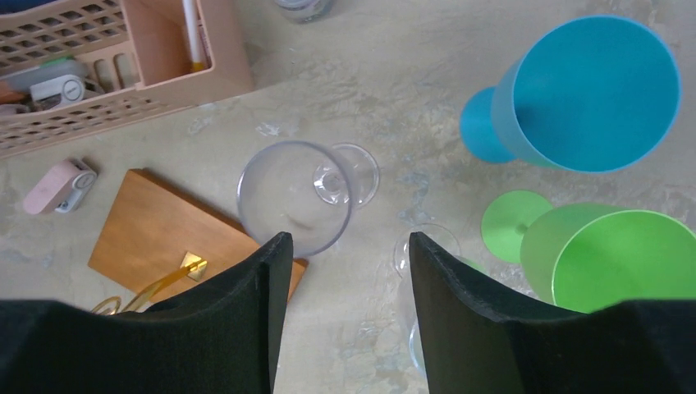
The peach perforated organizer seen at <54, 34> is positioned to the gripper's left.
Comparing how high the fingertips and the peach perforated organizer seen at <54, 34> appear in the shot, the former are lower.
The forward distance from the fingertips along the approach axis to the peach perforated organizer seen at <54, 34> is 24.5 centimeters.
